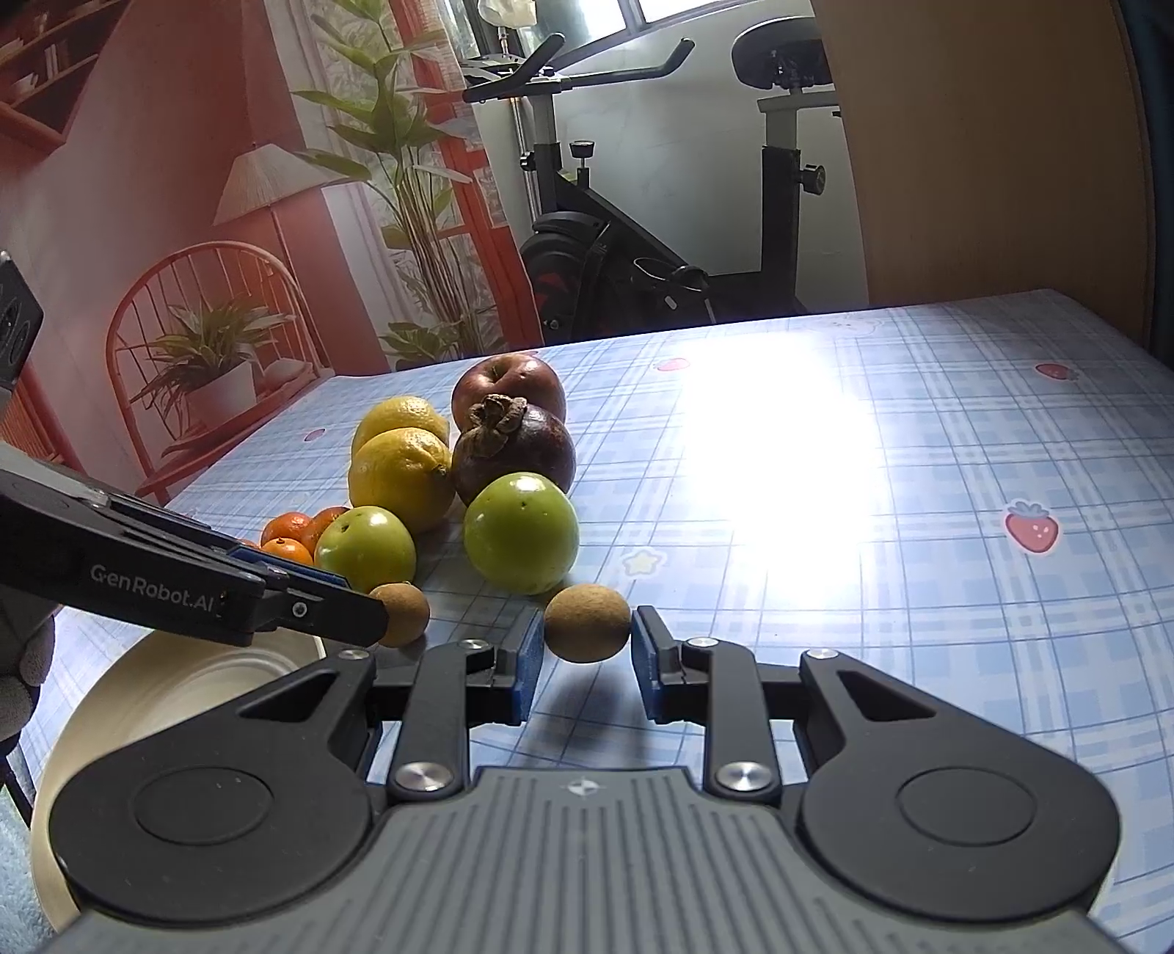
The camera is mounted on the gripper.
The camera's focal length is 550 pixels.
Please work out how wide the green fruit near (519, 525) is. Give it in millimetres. approx. 45 millimetres
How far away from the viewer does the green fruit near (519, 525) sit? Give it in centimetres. approx. 20.1 centimetres
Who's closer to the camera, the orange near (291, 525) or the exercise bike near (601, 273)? the orange
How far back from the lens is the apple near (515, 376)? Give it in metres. approx. 0.294 metres
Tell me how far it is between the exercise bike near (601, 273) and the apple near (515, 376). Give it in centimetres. approx. 95.4 centimetres
